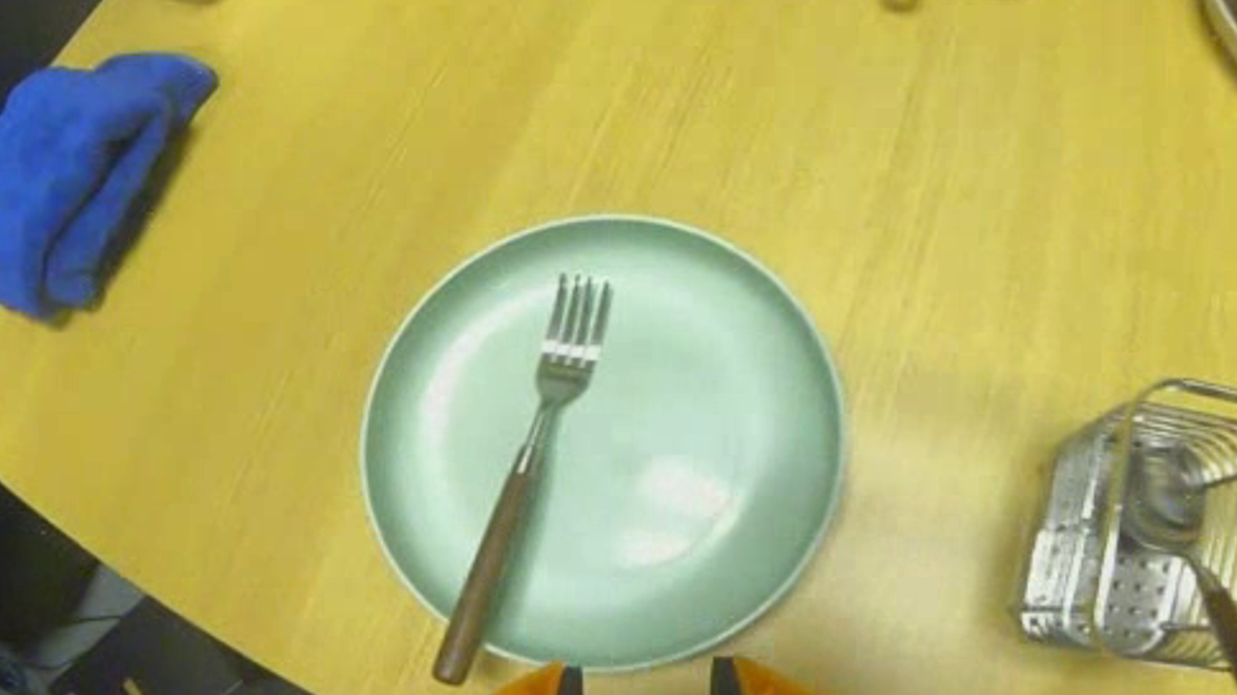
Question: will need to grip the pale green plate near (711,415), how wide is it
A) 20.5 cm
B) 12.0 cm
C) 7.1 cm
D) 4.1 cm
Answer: A)

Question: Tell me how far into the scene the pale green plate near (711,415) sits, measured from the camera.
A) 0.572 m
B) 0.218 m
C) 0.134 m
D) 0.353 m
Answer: D)

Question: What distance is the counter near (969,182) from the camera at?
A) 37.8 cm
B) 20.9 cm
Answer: A)

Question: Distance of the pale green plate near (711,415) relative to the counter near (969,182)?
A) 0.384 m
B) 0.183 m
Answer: B)

